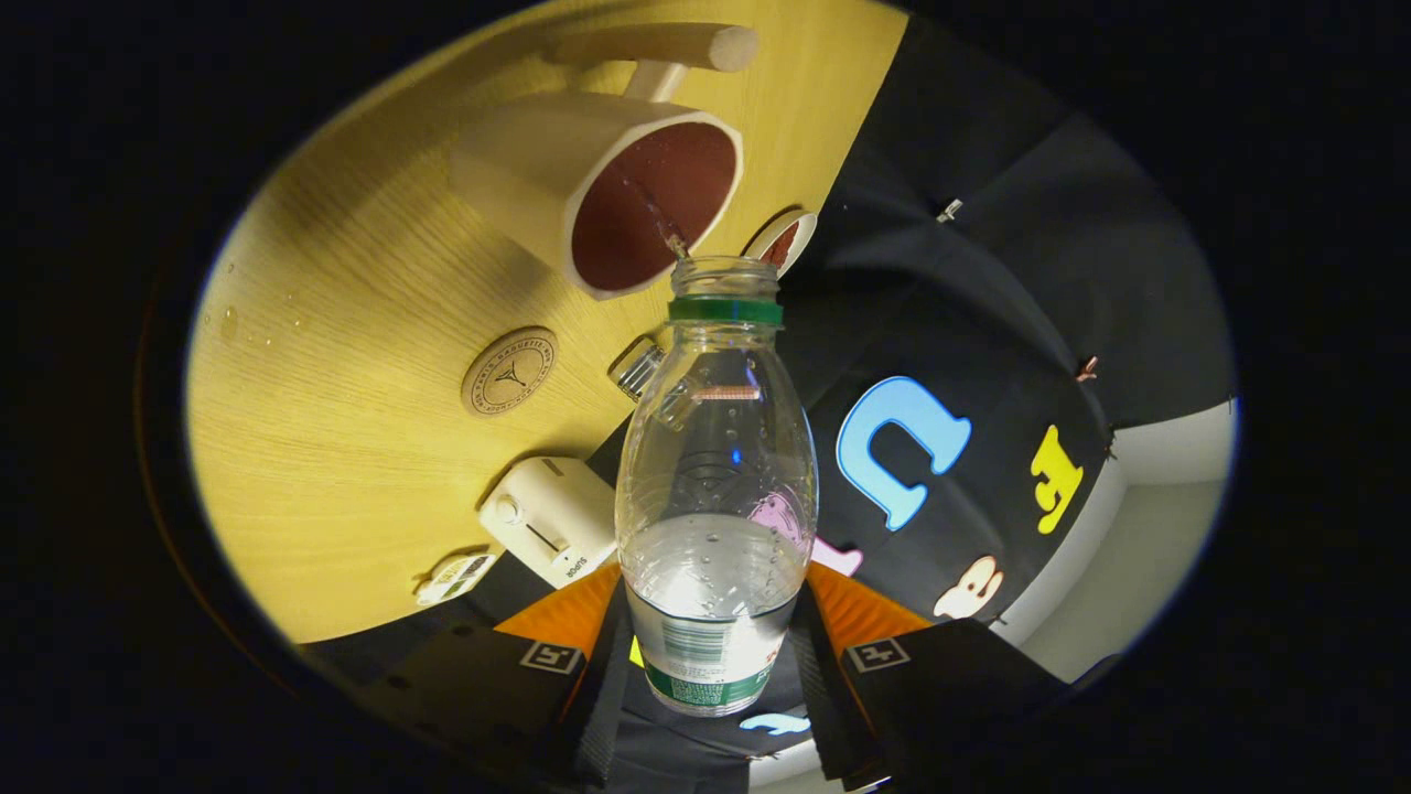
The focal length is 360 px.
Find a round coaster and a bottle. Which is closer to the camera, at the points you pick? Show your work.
Round coaster: at (509, 373), depth ~ 26.3 cm
Bottle: at (717, 463), depth ~ 8.9 cm
Compare the depths: 8.9 < 26.3
Closer to the camera: bottle
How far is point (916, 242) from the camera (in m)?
0.748
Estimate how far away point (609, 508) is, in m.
0.404
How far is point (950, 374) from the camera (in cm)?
72.8
